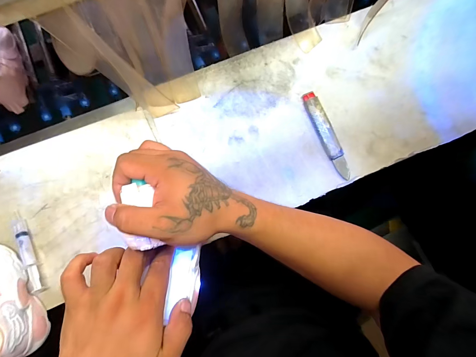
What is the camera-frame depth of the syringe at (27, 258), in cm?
41.5
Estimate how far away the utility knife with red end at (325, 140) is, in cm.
45.5
